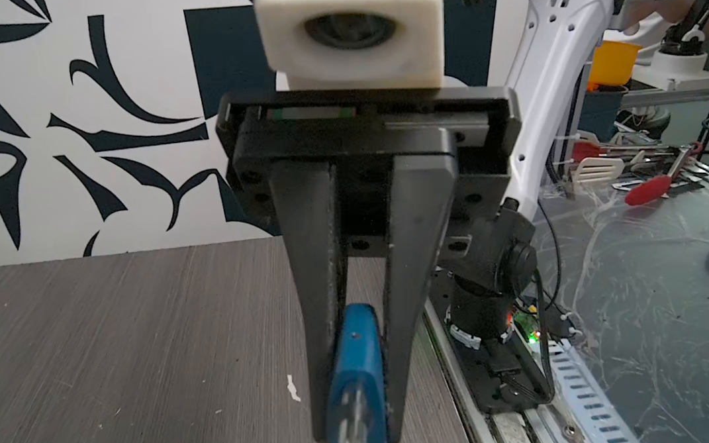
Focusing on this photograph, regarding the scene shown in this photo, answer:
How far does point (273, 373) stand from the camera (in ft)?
1.473

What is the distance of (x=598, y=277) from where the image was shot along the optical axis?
55.5cm

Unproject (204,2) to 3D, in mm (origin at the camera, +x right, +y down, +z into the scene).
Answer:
(-196, -266, 587)

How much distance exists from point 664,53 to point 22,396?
146.0 cm

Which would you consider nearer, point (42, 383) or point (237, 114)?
point (237, 114)

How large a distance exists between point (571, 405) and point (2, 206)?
797mm

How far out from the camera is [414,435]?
385mm

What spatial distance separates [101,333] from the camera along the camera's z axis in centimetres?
50.9

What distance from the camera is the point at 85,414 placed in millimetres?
412

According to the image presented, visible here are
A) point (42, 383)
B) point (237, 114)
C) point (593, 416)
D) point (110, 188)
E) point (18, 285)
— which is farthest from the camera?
point (110, 188)

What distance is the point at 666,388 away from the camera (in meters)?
0.413

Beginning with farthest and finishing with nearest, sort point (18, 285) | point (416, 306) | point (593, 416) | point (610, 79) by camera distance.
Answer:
1. point (610, 79)
2. point (18, 285)
3. point (593, 416)
4. point (416, 306)

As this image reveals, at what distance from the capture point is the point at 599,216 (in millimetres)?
675

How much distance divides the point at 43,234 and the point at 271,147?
719 mm

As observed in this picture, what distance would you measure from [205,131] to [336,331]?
0.594 metres

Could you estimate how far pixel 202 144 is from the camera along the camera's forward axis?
66.9cm

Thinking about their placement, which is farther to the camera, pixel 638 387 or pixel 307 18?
pixel 638 387

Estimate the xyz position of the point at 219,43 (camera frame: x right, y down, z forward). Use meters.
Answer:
(-0.184, -0.225, 0.611)

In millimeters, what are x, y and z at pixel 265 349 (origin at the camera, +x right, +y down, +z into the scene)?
(-98, 131, 478)

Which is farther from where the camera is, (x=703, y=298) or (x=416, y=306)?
(x=703, y=298)

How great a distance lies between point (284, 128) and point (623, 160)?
0.828 metres

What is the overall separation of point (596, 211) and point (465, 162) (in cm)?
62.7

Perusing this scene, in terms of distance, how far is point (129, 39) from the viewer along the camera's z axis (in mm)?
591
